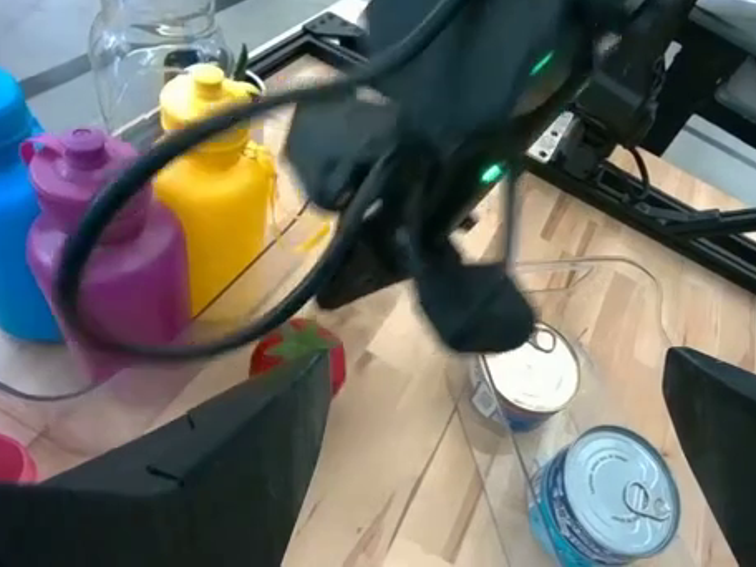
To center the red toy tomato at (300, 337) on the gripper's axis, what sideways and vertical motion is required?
11.9 cm to the left and 11.7 cm down.
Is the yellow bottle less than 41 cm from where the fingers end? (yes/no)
Yes.
